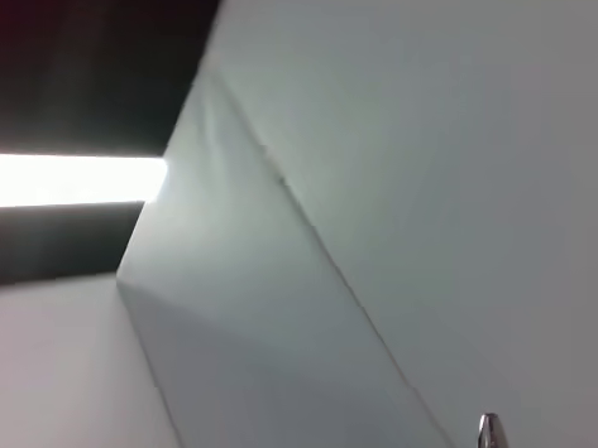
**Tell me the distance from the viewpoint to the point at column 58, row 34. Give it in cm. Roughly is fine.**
240 centimetres

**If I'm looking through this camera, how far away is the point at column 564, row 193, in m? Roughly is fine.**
0.51 metres

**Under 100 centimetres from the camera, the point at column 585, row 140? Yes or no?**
yes

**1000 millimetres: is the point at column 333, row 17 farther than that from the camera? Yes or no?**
no

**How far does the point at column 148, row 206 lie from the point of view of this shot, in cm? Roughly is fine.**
110 centimetres

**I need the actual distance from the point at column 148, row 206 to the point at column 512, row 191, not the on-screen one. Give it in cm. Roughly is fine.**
66 centimetres

